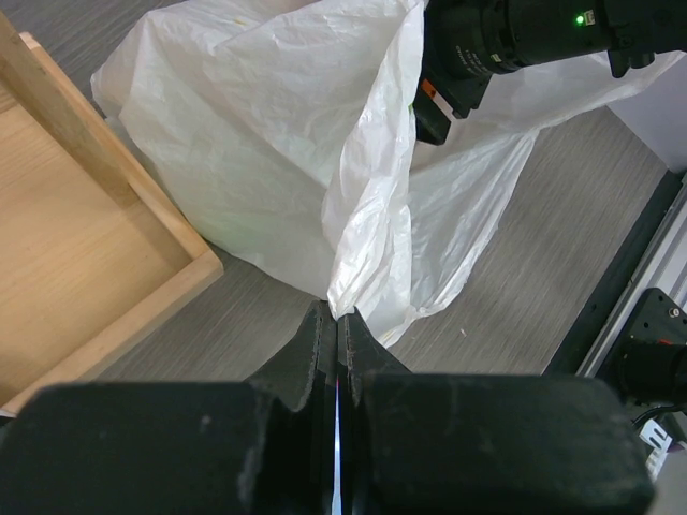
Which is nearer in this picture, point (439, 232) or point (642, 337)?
point (439, 232)

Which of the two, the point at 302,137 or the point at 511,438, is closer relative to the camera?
the point at 511,438

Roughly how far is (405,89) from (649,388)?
43.1cm

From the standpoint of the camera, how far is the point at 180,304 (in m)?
0.341

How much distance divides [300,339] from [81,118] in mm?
190

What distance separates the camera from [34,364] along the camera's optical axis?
12.81 inches

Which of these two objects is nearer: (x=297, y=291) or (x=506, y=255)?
(x=297, y=291)

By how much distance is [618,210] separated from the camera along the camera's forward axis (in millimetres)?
500

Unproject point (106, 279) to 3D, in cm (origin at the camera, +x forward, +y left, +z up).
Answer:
(34.8, 19.8, -1.6)

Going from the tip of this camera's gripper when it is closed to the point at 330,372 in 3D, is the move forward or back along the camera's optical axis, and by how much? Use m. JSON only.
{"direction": "back", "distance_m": 0.061}

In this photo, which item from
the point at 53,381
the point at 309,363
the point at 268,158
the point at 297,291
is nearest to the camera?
the point at 309,363

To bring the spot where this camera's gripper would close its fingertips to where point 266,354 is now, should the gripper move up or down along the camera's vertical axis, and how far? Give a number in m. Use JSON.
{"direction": "down", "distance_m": 0.066}

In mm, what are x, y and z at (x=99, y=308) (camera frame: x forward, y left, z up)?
(343, 201, -40)

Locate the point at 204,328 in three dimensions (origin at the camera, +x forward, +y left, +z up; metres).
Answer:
(0.365, 0.122, -0.060)

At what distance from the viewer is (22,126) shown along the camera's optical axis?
0.351 meters

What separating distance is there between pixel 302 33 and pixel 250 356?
26.5cm

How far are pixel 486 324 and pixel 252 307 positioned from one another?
0.236 m

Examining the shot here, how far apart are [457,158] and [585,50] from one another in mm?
127

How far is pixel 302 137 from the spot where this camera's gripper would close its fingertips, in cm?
12.4

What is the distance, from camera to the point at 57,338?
13.08 inches

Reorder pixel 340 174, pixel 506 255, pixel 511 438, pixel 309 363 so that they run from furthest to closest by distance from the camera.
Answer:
pixel 506 255, pixel 340 174, pixel 309 363, pixel 511 438

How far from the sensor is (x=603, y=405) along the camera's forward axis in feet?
0.111

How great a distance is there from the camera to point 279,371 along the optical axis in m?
0.084

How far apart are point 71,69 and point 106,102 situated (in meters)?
0.102

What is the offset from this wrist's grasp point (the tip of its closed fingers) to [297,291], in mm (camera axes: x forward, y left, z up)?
(241, 40, -11)

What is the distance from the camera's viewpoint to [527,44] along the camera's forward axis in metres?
0.228

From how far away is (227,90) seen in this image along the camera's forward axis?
0.235m
